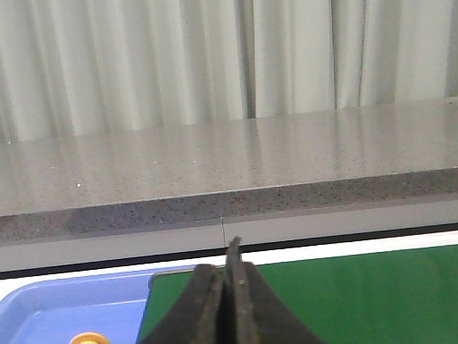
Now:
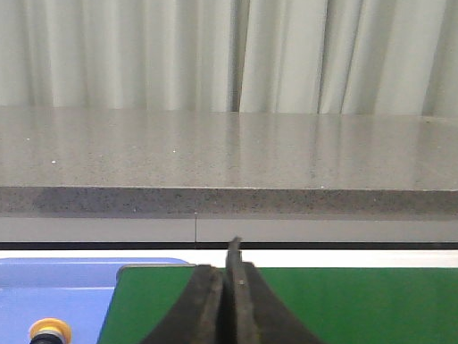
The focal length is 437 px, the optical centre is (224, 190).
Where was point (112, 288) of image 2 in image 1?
[145, 299]
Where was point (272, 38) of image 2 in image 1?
[280, 41]
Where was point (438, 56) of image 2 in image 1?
[453, 36]
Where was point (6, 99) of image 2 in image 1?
[30, 134]
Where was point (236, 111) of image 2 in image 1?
[253, 117]
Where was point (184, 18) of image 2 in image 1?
[191, 33]
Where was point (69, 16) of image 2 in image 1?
[81, 47]
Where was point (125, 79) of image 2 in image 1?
[141, 101]
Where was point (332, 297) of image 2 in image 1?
[370, 282]
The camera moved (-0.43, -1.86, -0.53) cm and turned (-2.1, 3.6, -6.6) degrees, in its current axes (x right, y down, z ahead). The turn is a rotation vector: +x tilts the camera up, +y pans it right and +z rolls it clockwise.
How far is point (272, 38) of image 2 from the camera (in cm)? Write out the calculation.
Match in image 1: (280, 41)
Lens distortion: small
With the camera's turn undone = (280, 41) rotated by (2.1, -3.6, 6.6) degrees = (271, 30)
Disparity in y = 30 - 38 = -8 px, too small to triangulate
Estimated depth: about 114.4 cm
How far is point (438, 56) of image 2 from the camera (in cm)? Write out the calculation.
Match in image 1: (453, 36)
Lens distortion: small
With the camera's turn undone = (453, 36) rotated by (2.1, -3.6, 6.6) degrees = (438, 48)
Disparity in y = 48 - 56 = -8 px, too small to triangulate
Estimated depth: about 117.7 cm
